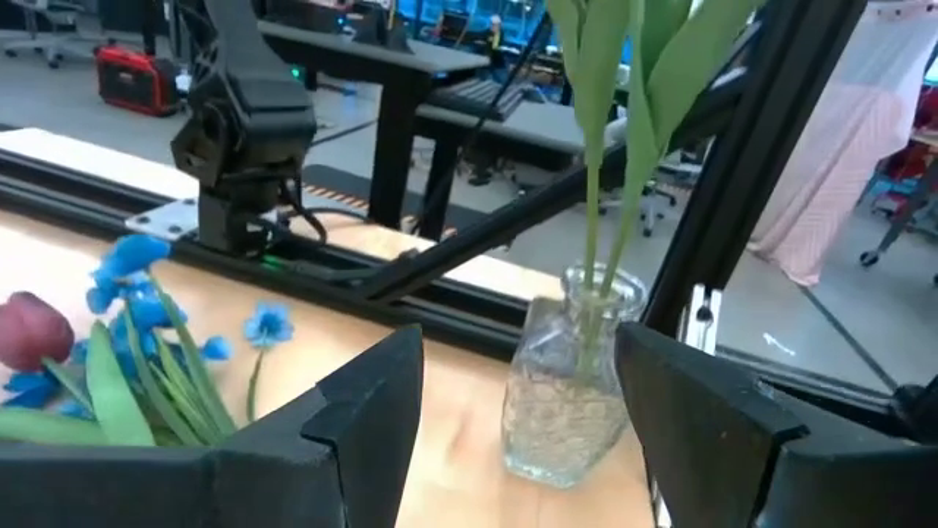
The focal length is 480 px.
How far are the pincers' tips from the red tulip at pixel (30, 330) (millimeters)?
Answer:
roughly 287 millimetres
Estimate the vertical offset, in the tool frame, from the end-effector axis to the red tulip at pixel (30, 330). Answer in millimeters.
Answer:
62 millimetres down
